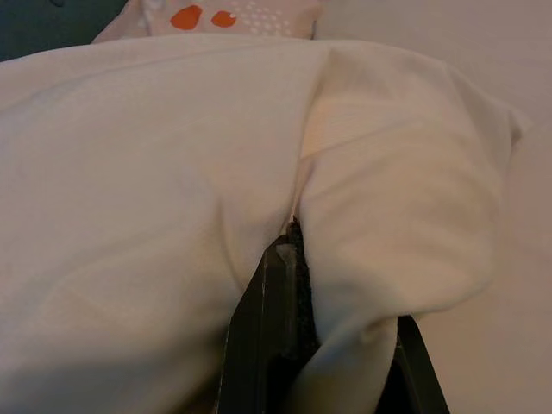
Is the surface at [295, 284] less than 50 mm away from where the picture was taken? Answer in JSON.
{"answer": false}
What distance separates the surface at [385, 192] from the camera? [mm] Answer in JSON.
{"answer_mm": 92}
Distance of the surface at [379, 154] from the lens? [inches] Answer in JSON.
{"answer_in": 4.2}
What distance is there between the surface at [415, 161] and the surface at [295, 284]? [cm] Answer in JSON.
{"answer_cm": 6.0}
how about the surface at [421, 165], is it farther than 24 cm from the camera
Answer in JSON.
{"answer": false}
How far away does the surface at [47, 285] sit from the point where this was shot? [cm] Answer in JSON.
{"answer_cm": 7.4}
